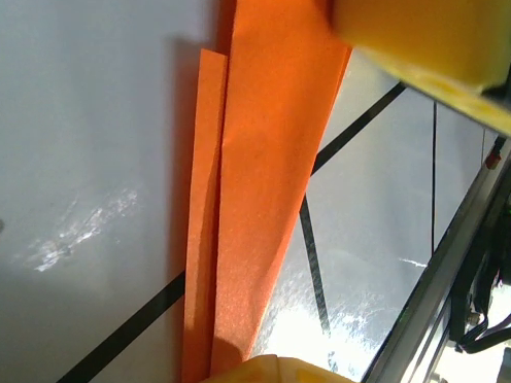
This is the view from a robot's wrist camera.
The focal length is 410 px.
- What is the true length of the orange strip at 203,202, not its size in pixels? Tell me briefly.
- At its longest, the orange strip at 203,202 measures roughly 60 millimetres.
